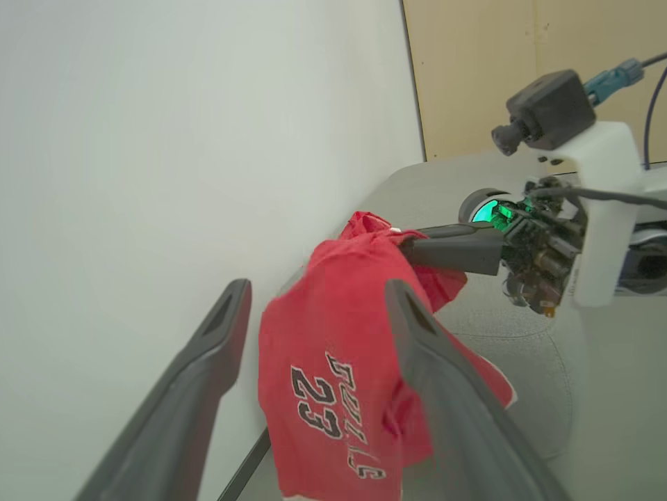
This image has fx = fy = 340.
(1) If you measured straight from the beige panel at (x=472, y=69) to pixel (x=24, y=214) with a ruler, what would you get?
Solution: approx. 1550 mm
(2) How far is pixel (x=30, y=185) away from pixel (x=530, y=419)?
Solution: approx. 709 mm
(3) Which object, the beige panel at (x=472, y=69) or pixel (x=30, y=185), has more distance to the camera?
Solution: the beige panel at (x=472, y=69)
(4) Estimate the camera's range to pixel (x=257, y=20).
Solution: approx. 704 mm
